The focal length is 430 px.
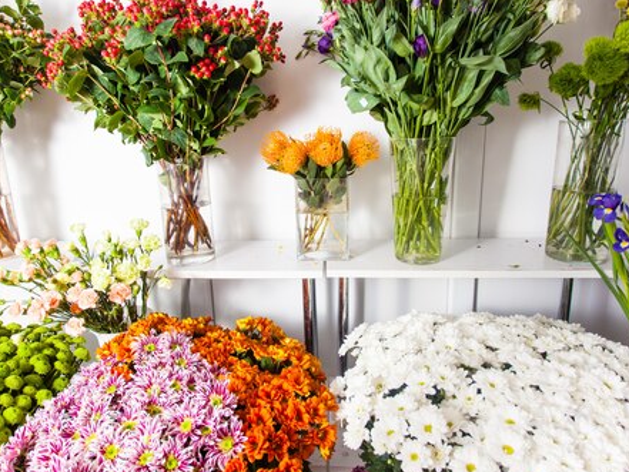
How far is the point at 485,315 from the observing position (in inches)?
33.0

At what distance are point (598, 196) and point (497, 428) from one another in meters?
0.44

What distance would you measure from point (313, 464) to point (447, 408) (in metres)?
0.40

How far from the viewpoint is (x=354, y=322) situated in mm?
1087

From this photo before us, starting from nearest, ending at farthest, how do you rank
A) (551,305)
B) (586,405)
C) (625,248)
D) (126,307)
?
(586,405) < (625,248) < (126,307) < (551,305)

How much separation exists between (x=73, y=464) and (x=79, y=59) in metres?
0.66

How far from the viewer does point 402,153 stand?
31.9 inches

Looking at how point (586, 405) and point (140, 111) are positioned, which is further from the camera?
point (140, 111)

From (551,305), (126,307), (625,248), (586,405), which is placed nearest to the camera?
(586,405)

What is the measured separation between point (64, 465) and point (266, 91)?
760 mm

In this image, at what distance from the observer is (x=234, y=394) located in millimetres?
621

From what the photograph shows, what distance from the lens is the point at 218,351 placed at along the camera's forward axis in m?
0.72

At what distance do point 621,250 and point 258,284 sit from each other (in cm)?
73

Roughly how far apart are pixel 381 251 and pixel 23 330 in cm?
74

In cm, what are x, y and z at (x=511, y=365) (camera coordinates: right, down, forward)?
(30, 20, 68)

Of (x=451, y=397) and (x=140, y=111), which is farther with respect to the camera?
(x=140, y=111)

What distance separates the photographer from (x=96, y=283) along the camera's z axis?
774mm

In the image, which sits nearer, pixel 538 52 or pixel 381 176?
pixel 538 52

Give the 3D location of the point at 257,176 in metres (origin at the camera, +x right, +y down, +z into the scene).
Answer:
(-0.14, -0.14, 1.00)

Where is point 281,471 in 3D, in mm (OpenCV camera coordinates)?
(-45, 306, 570)

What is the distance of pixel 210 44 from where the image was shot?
72cm

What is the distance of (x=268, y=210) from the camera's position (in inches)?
40.6

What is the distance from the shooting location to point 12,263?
3.08 ft
